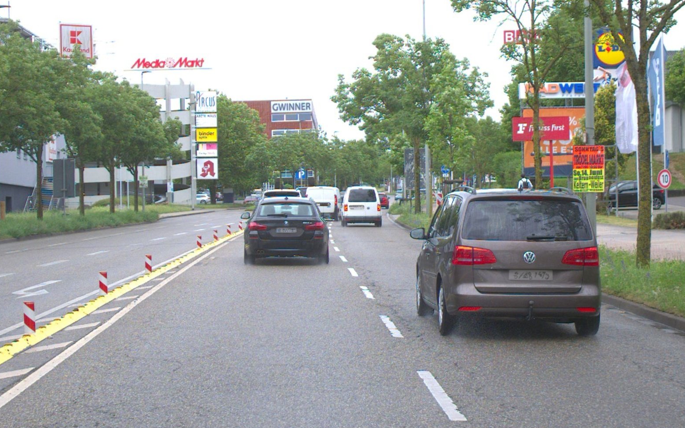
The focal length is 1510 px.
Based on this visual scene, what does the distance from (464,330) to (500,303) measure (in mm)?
576

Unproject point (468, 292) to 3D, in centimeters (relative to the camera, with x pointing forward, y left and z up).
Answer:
(1532, -128, -80)

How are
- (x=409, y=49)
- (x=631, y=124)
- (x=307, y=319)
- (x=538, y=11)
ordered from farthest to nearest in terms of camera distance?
1. (x=409, y=49)
2. (x=631, y=124)
3. (x=538, y=11)
4. (x=307, y=319)

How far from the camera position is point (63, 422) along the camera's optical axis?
34.1ft

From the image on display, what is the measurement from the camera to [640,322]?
1857 centimetres

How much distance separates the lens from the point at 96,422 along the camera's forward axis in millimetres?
10429

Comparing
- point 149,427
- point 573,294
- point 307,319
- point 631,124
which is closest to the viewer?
point 149,427

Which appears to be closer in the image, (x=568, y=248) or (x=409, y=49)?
(x=568, y=248)

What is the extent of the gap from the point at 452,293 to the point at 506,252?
1272 millimetres

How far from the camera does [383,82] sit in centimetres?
7058

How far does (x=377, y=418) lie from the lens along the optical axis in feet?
34.8

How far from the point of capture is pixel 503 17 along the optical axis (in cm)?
3408

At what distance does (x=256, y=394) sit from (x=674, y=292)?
30.6ft

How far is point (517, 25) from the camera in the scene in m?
32.2

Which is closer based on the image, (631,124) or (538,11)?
(538,11)

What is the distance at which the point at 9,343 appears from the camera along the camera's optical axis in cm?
1596

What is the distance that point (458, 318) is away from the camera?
15.5 meters

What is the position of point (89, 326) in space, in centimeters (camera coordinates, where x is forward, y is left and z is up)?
(1794, 303, -134)

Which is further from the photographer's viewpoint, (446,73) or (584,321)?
(446,73)

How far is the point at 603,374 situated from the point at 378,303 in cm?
845

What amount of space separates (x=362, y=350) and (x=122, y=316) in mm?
5169

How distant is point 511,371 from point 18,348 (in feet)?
15.6

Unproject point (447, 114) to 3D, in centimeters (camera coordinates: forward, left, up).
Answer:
(5272, -367, 345)
